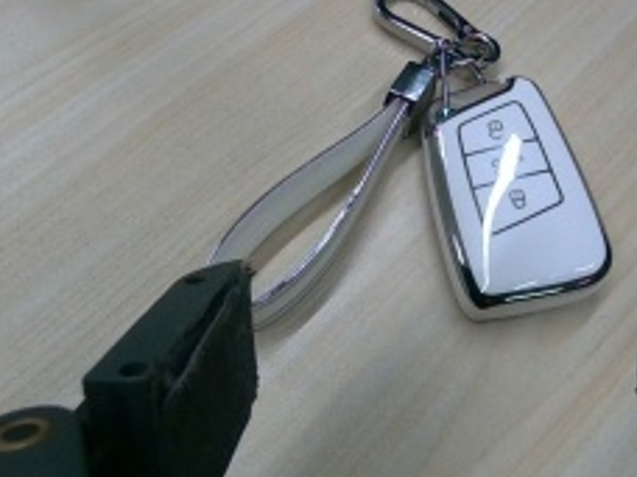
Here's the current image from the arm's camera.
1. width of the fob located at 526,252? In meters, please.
0.040 meters
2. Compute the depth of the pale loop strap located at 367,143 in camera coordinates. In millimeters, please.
168 millimeters
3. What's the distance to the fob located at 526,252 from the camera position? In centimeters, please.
15.2 centimeters
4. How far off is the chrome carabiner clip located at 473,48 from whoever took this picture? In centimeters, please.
19.1 centimeters
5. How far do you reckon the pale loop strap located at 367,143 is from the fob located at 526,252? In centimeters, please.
5.3 centimeters
